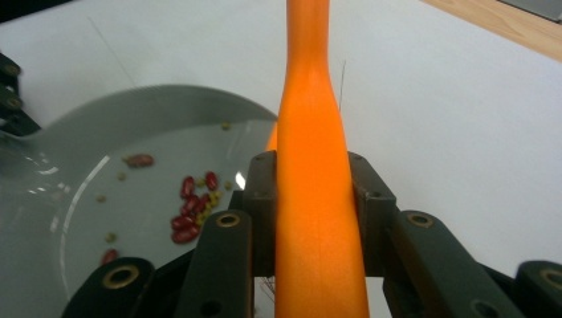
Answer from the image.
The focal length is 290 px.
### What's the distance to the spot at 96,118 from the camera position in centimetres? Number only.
19.6

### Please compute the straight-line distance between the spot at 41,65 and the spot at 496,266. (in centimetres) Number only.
40.5

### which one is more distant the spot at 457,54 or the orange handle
spot at 457,54

